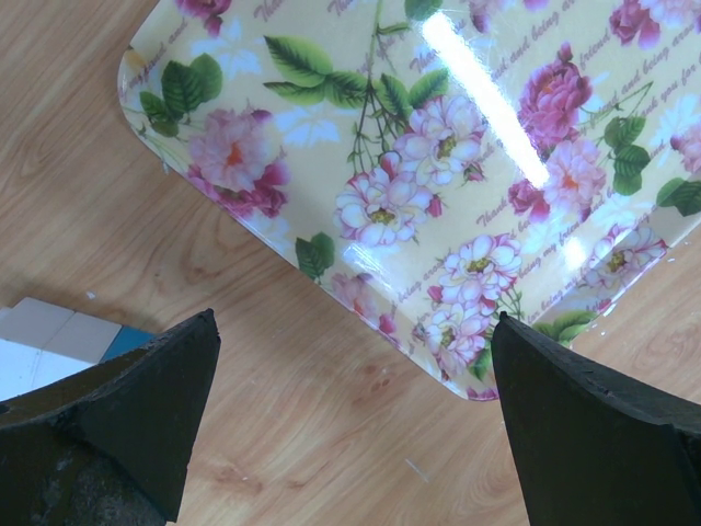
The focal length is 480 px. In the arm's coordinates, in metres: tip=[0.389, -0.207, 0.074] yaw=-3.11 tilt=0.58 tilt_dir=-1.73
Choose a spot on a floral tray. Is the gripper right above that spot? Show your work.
Floral tray: pixel (471, 152)
Spot straight below the gripper: (339, 269)
Gap right in the picture ≈ 0.054 m
Gap up in the picture ≈ 0.047 m
Picture right, in the arm's axes = (cos(yaw), sin(yaw)) = (cos(-3.11), sin(-3.11)) = (-1.000, -0.032)
Picture up, in the arm's axes = (-sin(yaw), cos(yaw)) = (0.032, -1.000)
Move = gap right · picture right + gap up · picture up = 0.054 · (-1.000, -0.032) + 0.047 · (0.032, -1.000) = (-0.052, -0.049) m
Target = tip + move = (0.389, -0.207) + (-0.052, -0.049) = (0.337, -0.256) m
Distance to move = √((-0.052)² + (-0.049)²) = 0.071 m
Lined up (within 0.02 m)? 0.071 ≥ 0.02, so no
